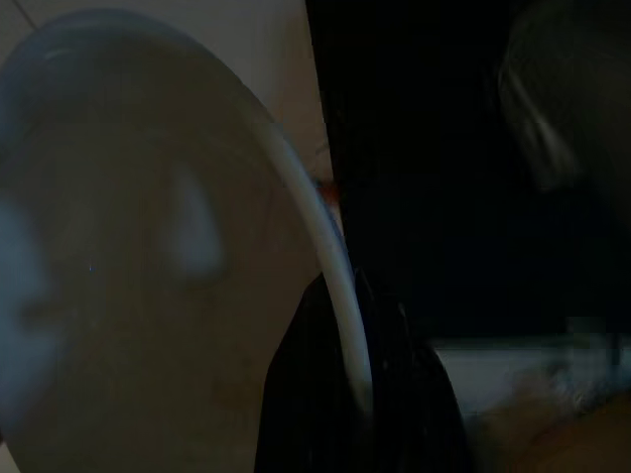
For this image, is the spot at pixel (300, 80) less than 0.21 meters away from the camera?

no

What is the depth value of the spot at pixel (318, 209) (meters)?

around 0.073 meters

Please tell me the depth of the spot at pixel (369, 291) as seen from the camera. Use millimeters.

around 75 millimeters

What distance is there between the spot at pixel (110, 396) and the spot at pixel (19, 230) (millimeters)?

around 69 millimeters

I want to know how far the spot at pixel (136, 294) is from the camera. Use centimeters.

around 14.4 centimeters

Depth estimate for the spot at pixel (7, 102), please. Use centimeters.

around 12.5 centimeters

